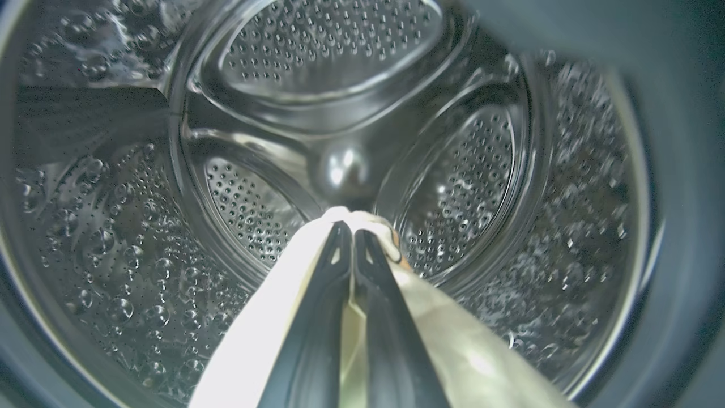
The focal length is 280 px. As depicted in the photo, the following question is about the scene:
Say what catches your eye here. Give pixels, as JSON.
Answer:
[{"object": "cream garment", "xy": [266, 317]}]

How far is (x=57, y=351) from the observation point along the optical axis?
0.546 ft
